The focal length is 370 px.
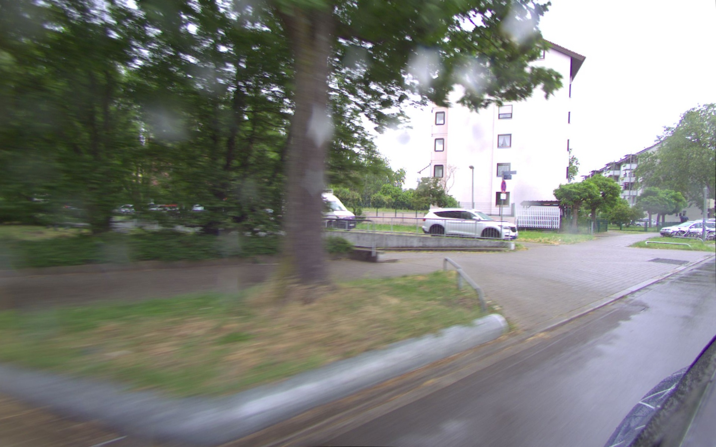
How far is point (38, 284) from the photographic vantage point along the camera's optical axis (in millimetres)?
6061

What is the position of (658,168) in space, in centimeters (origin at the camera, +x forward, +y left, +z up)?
(7294, -6011, 962)

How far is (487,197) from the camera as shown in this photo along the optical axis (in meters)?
37.0

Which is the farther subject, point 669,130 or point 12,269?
point 669,130

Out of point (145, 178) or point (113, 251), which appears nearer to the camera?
point (113, 251)

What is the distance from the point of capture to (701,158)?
2306 inches

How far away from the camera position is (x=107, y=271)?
741 centimetres

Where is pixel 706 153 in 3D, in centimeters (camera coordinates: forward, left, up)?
(6492, -6186, 1110)

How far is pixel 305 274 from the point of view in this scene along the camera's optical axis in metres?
8.22

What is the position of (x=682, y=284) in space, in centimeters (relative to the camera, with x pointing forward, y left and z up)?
(869, -775, -148)

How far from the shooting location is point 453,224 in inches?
757

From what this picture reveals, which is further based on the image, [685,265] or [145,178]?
[685,265]

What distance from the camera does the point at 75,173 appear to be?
23.6ft

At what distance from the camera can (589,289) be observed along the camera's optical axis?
7747 mm

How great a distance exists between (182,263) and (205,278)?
1550 millimetres

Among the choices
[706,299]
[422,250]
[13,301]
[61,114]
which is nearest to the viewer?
[13,301]

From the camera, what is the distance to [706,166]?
5824 centimetres

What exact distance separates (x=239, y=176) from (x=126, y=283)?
4106mm

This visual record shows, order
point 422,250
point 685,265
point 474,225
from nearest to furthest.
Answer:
point 685,265
point 422,250
point 474,225

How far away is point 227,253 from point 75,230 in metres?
3.18

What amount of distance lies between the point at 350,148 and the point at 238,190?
4679 millimetres

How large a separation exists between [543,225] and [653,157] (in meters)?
61.8

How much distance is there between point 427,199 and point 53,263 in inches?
1024
